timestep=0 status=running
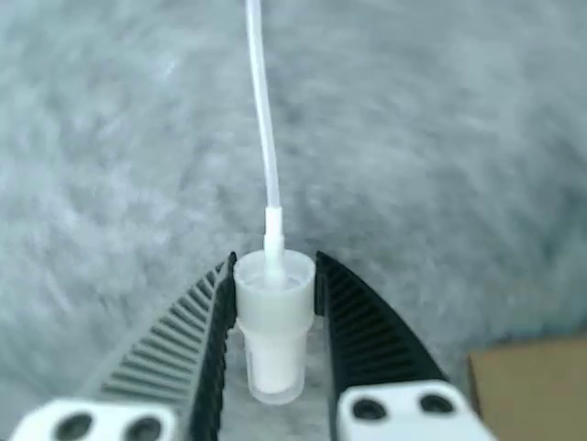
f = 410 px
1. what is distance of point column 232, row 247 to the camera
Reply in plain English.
Around 14.7 centimeters.
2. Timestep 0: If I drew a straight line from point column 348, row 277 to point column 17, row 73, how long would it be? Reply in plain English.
Roughly 12.2 centimeters in a straight line.
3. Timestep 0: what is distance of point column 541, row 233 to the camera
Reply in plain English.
About 11.2 centimeters from the camera.
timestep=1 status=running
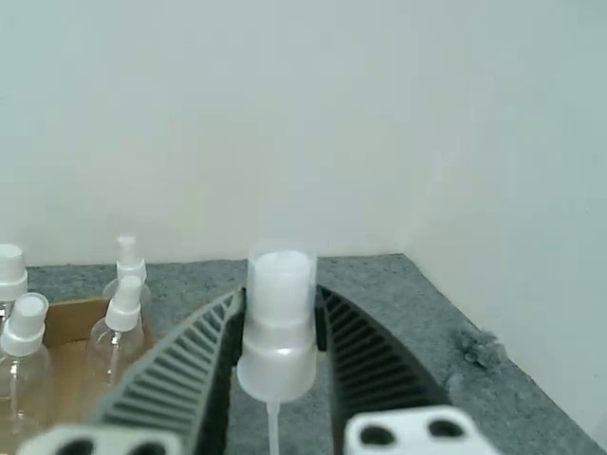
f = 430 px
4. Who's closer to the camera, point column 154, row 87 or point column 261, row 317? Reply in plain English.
Point column 261, row 317 is closer to the camera.
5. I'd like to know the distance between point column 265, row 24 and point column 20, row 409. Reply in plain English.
approx 40.9 centimeters
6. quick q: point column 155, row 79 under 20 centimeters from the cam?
no
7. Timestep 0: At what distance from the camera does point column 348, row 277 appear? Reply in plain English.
The camera is 11.9 centimeters from point column 348, row 277.
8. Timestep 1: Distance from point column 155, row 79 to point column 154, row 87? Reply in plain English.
About 0.8 centimeters apart.
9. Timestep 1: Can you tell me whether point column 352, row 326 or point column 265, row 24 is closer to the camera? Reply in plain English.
Should be point column 352, row 326.
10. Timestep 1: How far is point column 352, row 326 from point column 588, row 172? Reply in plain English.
That's roughly 58.1 centimeters.
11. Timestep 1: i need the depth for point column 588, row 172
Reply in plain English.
About 55.4 centimeters.
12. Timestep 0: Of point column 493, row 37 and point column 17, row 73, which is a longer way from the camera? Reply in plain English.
That's point column 17, row 73.
